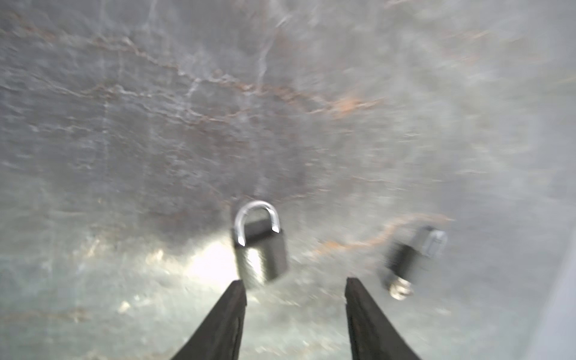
### How long is the padlock near [259, 236] in reality?
a) 11.4 cm
b) 5.2 cm
b)

### How long would a straight line from the silver shackle near [256, 204] to the padlock near [259, 236] be?
a) 2.0 cm
b) 3.8 cm
c) 7.3 cm
a)

### Determine the physical width of the padlock near [259, 236].
a) 1.0 cm
b) 0.6 cm
c) 3.2 cm
d) 1.8 cm
c)

